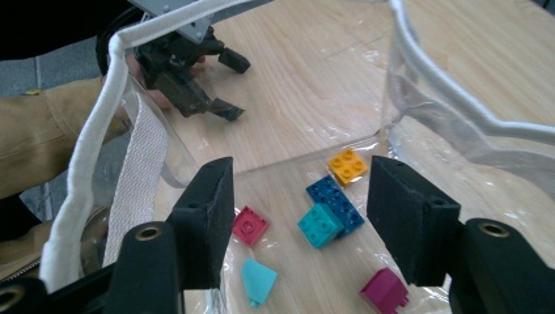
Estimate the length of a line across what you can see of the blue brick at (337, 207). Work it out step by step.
Actual size: about 6.2 cm
Endpoints: (319, 181), (352, 230)
Size in the image = sqrt((352 - 319)^2 + (230 - 181)^2) = 59 px
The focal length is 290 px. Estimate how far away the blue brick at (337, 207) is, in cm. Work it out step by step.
Depth = focal length * actual size / size in the image = 290 * 6.2 / 59 = 30.5 cm
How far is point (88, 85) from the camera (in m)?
0.348
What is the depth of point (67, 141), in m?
0.346
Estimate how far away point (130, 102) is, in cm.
18.4
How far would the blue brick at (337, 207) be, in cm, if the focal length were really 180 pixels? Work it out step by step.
Depth = focal length * actual size / size in the image = 180 * 6.2 / 59 = 18.9 cm
